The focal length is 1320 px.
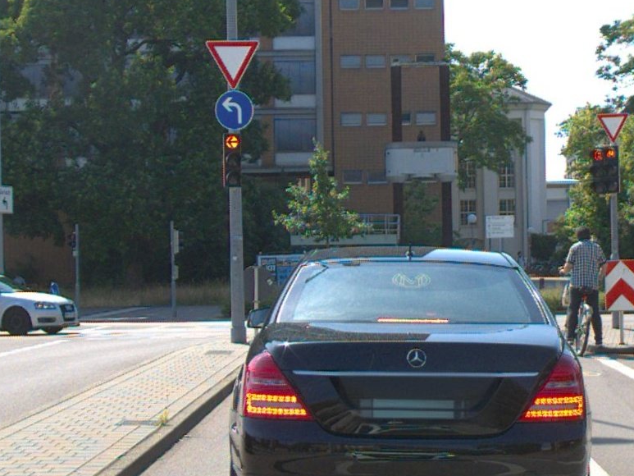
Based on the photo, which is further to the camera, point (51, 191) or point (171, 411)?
point (51, 191)

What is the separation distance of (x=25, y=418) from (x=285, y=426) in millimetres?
5976

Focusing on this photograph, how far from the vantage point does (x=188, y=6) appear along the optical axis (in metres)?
59.3

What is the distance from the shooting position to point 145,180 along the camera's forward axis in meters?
58.9

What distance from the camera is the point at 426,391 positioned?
5.86 m

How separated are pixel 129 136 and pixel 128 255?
6.22 metres

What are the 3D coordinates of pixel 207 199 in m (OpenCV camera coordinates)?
(-5.03, -1.67, 61.72)

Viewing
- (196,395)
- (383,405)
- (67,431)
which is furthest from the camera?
(196,395)

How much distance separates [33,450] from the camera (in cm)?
959

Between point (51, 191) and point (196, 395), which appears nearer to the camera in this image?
point (196, 395)

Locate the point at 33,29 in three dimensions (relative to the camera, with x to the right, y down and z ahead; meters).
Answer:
(-11.99, -8.38, 57.23)

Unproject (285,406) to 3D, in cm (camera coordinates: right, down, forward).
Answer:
(-14, 73, 606)

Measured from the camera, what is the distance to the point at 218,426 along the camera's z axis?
1162cm

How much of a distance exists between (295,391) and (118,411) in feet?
19.9

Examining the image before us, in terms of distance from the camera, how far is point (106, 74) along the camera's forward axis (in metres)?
57.9

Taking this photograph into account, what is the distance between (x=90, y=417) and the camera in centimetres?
1136

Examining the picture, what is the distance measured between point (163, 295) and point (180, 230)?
3.12 m

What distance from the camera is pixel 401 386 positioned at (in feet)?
19.9

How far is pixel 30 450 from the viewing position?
9.53 meters

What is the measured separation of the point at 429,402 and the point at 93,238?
54.7 metres

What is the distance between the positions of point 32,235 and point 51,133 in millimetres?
5158

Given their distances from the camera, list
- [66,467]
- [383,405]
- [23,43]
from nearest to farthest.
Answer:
[383,405] → [66,467] → [23,43]

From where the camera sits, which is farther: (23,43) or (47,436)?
(23,43)
